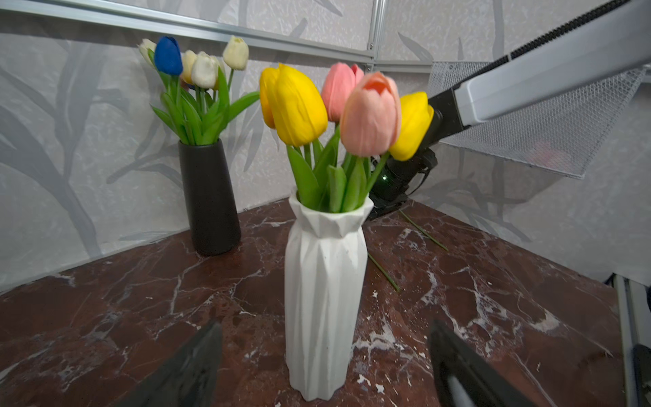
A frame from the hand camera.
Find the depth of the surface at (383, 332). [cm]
35.6
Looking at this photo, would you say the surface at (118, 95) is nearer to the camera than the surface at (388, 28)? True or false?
True
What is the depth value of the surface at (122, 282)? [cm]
40.3
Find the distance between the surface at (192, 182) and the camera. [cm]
40.4
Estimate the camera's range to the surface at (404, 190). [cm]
42.0
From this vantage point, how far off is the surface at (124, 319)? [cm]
34.6
